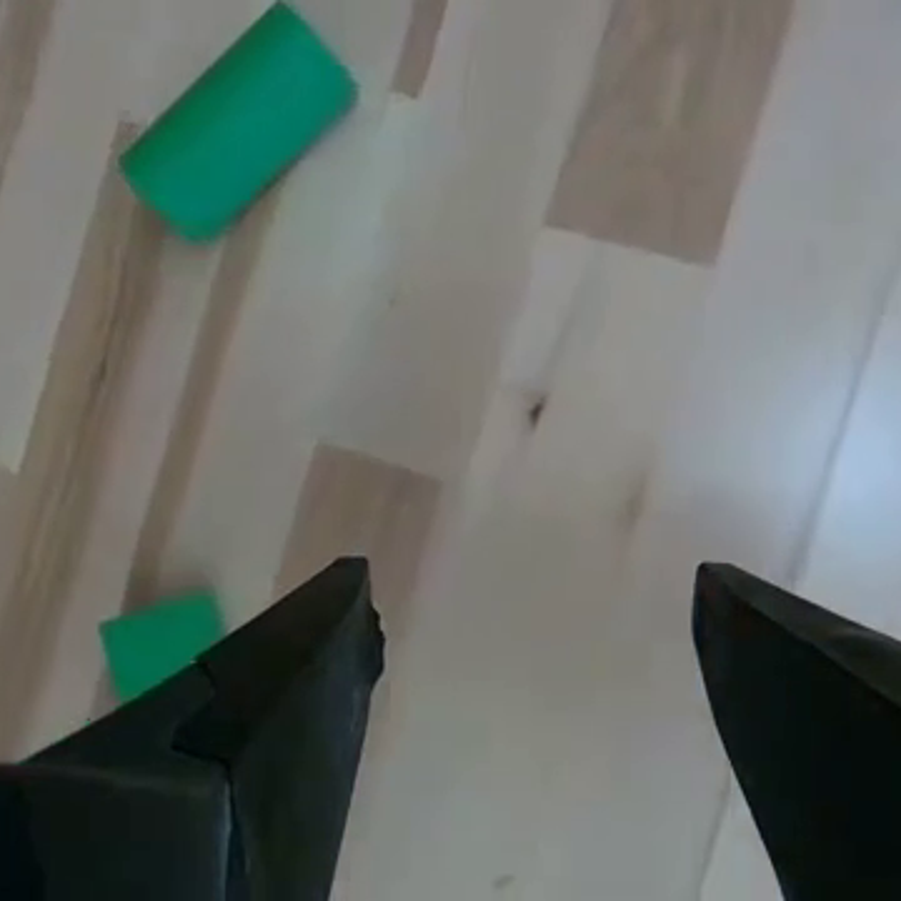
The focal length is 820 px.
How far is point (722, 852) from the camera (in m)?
0.208
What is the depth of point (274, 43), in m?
0.204
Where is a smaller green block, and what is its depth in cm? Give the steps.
Pixel: (158, 644)
Edge pixels: (107, 664), (221, 619)
Apparent span = sqrt((221 - 107)^2 + (664 - 619)^2) = 123 px
True span ≈ 3.2 cm
Distance from the camera = focal length * true span / apparent span = 820 * 3.2 / 123 = 21.3 cm
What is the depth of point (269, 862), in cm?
6.8
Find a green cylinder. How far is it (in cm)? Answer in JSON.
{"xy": [239, 118], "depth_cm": 20.7}
